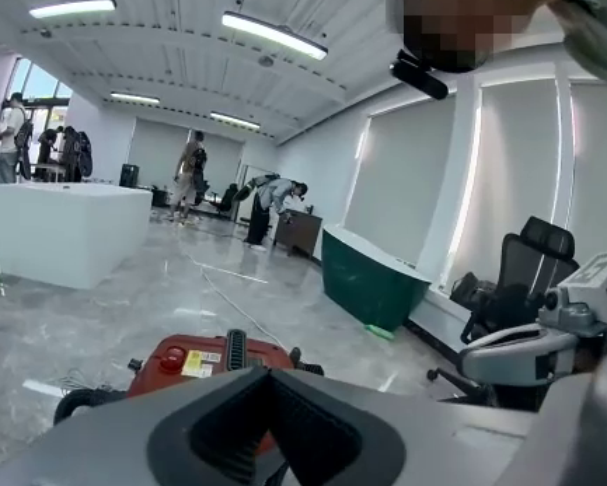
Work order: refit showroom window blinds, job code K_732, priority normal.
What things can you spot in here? I can see a green tub, a black office chair, a large white block-like fixture, a red machine, a brown cabinet, window blinds, ceiling lights and several people.
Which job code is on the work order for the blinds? The job code for the blinds is K_732.
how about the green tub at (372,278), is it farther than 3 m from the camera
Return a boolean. False
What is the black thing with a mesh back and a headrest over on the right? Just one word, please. Chair
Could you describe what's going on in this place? Several people are spread around a bright room with a shiny grey floor, and one of them is bending over a brown piece of furniture. Large pieces such as a dark green tub and a white block-like fixture stand in the room, under long ceiling lights. A red machine and the dark jaws of a gripper are in the foreground.
